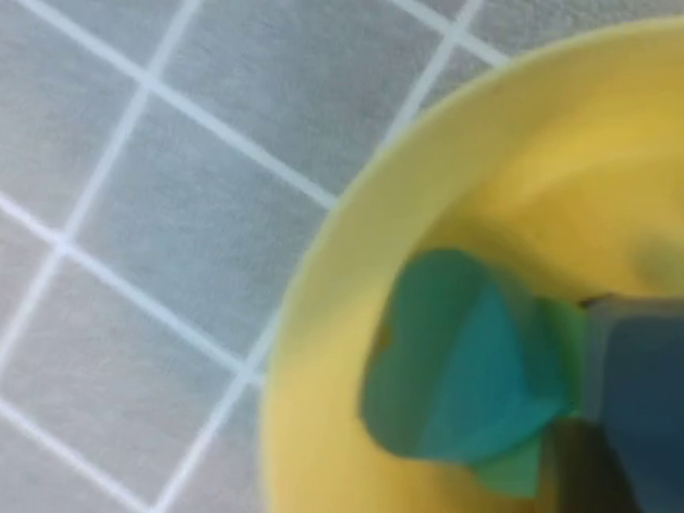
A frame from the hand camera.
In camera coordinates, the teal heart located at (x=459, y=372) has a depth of 17 centimetres.
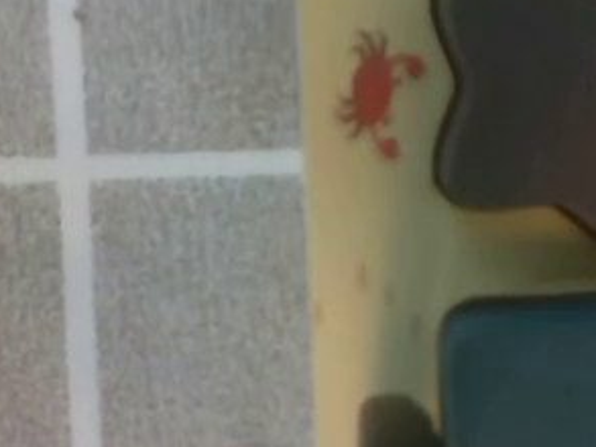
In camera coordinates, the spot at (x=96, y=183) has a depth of 13 centimetres.
